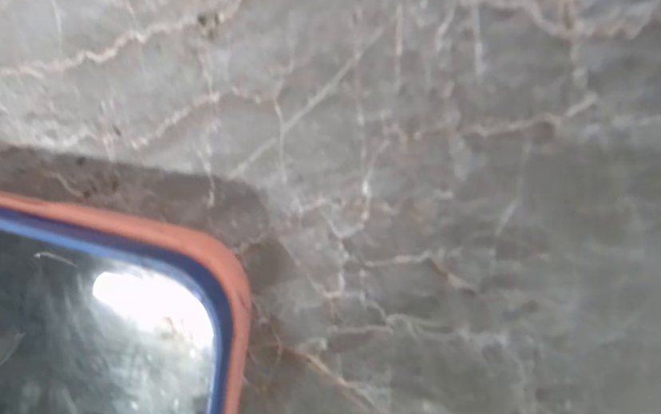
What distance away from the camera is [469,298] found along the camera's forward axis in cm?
10.0

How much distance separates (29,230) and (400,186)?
65mm

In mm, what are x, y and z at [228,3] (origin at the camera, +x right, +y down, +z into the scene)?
(-18, -32, 92)

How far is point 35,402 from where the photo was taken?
94 mm

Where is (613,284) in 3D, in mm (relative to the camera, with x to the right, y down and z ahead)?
(41, 12, 98)

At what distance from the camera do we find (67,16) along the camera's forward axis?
3.69 inches

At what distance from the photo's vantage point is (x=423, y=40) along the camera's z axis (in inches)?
3.62

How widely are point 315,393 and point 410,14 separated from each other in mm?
65

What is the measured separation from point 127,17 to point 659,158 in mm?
85

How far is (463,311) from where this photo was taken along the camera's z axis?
101mm

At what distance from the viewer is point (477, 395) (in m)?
0.104

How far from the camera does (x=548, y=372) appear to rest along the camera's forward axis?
0.102 m

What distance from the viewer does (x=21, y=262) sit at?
0.292 ft

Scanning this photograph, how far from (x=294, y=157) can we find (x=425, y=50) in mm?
25

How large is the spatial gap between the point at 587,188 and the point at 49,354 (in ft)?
0.306

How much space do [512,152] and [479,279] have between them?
0.78 inches

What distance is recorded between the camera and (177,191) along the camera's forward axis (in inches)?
3.91

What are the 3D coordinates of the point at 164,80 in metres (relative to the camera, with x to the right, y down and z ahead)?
(-0.030, -0.022, 0.095)
